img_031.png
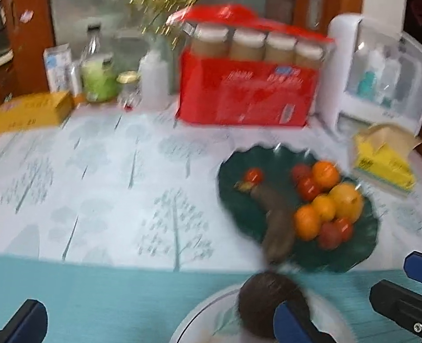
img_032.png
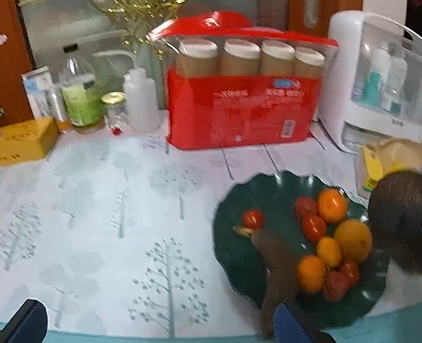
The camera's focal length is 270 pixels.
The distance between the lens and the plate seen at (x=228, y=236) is 32.1 cm.
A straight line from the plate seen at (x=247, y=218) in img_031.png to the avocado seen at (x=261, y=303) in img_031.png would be 13.5 cm long.
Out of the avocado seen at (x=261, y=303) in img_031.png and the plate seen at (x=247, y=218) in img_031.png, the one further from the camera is the plate.
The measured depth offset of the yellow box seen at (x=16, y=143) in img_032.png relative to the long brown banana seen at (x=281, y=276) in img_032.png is 19.1 cm.
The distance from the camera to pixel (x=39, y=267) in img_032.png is 27.7 cm.
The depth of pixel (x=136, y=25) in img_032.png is 53.6 cm.
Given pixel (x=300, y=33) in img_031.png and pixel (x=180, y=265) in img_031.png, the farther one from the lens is pixel (x=300, y=33) in img_031.png.
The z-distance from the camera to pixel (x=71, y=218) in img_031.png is 30.5 cm.
